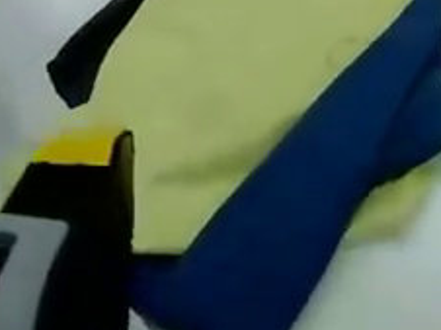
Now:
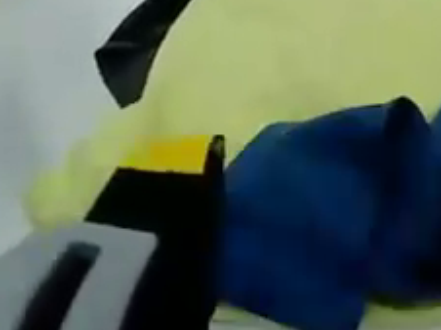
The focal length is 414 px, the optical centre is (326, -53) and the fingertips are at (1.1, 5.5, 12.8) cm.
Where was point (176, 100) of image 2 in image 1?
[113, 108]
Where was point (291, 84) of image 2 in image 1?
[203, 96]
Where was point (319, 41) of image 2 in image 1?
[226, 59]
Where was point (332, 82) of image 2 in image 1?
[235, 94]
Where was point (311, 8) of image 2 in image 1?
[222, 32]
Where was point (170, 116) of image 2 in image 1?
[108, 121]
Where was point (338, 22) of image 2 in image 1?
[242, 44]
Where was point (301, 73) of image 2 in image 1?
[211, 86]
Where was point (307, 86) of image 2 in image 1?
[215, 97]
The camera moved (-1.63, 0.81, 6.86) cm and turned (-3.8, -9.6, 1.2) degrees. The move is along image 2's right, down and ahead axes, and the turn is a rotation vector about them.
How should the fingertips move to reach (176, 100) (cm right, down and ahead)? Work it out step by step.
In image 1: (113, 108)
Lens distortion: too large to triangulate
Depth ≈ 19.9 cm
Right of the camera ≈ -8.0 cm
Down from the camera ≈ 8.1 cm
Offset = (right, down, depth) − fingertips = (-8.0, 8.1, 19.9) − (1.1, 5.5, 12.8) = (-9.1, 2.6, 7.1) cm
Between the fingers? no
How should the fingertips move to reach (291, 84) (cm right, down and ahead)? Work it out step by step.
In image 1: (203, 96)
Lens distortion: too large to triangulate
Depth ≈ 19.3 cm
Right of the camera ≈ -1.7 cm
Down from the camera ≈ 6.7 cm
Offset = (right, down, depth) − fingertips = (-1.7, 6.7, 19.3) − (1.1, 5.5, 12.8) = (-2.8, 1.2, 6.5) cm
Between the fingers? no
